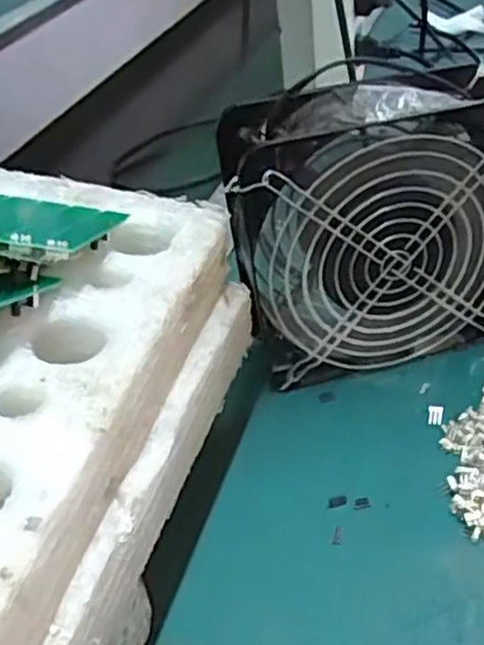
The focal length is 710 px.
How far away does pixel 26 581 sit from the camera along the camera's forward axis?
205 mm

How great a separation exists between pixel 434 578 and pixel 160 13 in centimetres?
65.2

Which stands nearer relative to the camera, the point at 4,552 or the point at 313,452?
the point at 4,552

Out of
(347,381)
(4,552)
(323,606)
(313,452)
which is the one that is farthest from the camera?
(347,381)

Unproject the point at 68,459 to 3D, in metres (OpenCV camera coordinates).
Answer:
(-0.052, 0.043, 0.228)

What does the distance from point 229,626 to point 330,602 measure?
4.5 centimetres

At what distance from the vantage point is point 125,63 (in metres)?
0.775

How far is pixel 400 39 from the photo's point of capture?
808mm

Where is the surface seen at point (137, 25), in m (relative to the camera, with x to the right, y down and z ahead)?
(-0.098, -0.291, 0.758)

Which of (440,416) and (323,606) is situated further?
(440,416)

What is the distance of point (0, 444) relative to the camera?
0.238m

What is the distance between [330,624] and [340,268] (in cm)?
17.3

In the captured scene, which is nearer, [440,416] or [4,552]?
[4,552]

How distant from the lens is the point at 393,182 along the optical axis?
0.341 metres

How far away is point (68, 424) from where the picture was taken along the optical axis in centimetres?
23.8

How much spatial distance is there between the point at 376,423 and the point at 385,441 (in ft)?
0.047

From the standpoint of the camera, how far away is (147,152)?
0.671 m

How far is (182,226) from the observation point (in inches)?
12.99

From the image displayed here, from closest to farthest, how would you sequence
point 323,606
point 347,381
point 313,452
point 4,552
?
point 4,552 → point 323,606 → point 313,452 → point 347,381

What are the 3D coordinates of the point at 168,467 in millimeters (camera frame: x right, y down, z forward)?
(-27, 57, 277)

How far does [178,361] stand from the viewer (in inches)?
11.54
